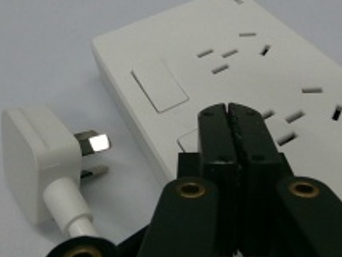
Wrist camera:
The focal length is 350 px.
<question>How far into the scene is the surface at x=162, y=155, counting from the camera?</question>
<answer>The camera is 4.6in from the surface at x=162, y=155.</answer>
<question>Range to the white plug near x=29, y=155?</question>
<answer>Close to 4.7in.</answer>
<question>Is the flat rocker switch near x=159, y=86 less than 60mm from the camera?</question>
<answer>no</answer>
